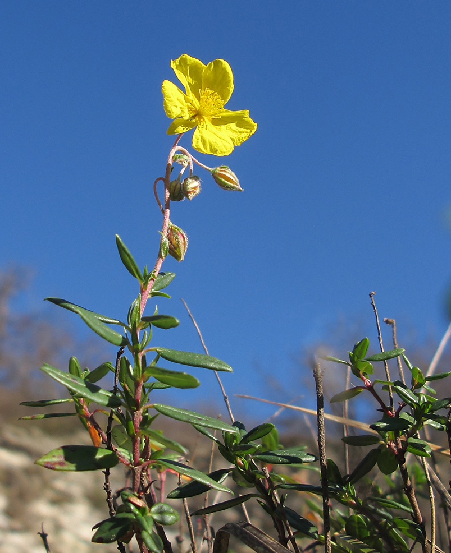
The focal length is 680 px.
A gripper closing on the yellow flower at (x=205, y=105) needs an opening of about 2.9 centimetres.
The flower bud at (x=177, y=242) and the yellow flower at (x=205, y=105) sit about 5.2 centimetres from each other.
The scene depth at the yellow flower at (x=205, y=105) is 18.4 centimetres.
